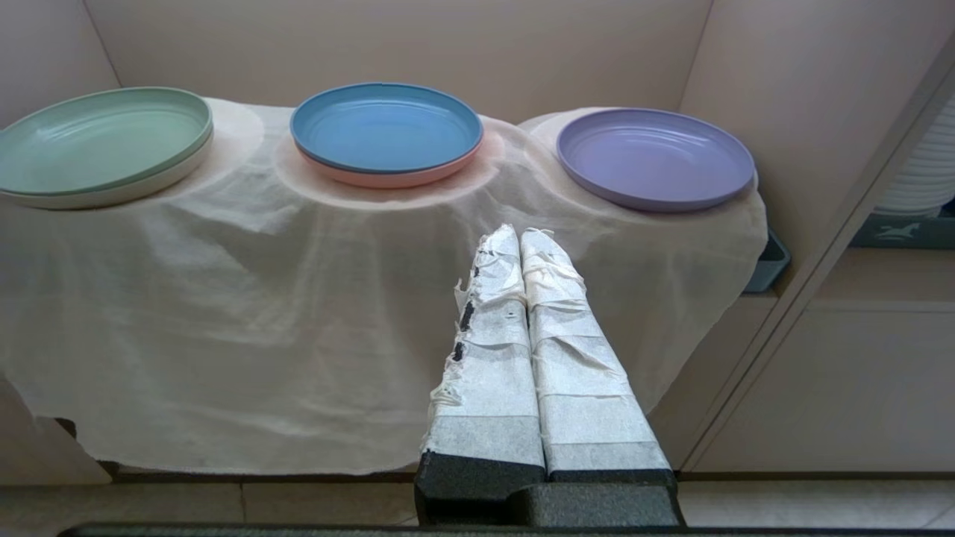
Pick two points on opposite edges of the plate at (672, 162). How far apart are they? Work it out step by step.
Physical size ≈ 19.6 cm
Opposite edges: (556, 150), (756, 172)
Size in pixels = sqrt((756 - 556)^2 + (172 - 150)^2) = 201 px
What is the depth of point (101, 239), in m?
0.41
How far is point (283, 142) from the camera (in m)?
0.51
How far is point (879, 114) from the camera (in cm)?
37.3
